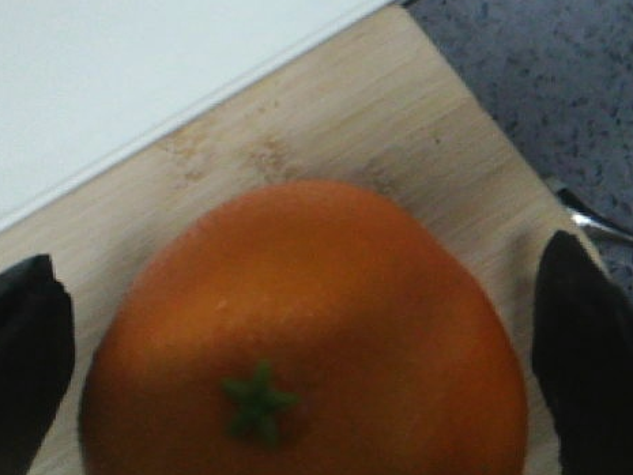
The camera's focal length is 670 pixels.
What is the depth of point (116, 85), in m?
0.187
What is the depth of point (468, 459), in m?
0.087
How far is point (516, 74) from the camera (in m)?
0.179
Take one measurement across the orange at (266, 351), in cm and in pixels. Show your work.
True size: about 6.2 cm
Edges: (97, 351), (512, 351)
Size in pixels = 512 - 97 = 415 px
